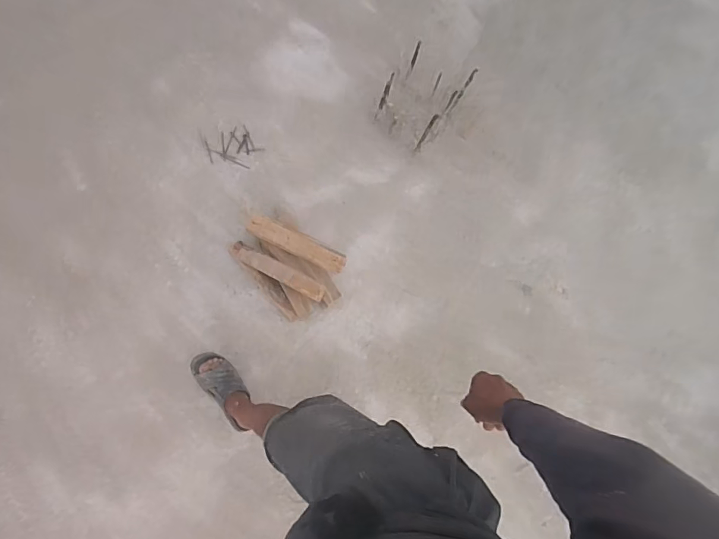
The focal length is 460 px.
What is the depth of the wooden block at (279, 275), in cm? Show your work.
Opposite edges: (232, 247), (327, 297)
Real size ≈ 34.3 cm
Size in the image = √((327 − 232)² + (297 − 247)²) = 107 px
Depth = focal length × real size / size in the image = 460 × 34.3 / 107 = 147.5 cm
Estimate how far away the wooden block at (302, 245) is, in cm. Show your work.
Opposite edges: (248, 220), (344, 266)
Real size ≈ 32.6 cm
Size in the image = √((344 − 248)² + (266 − 220)²) = 106 px
Depth = focal length × real size / size in the image = 460 × 32.6 / 106 = 141.5 cm
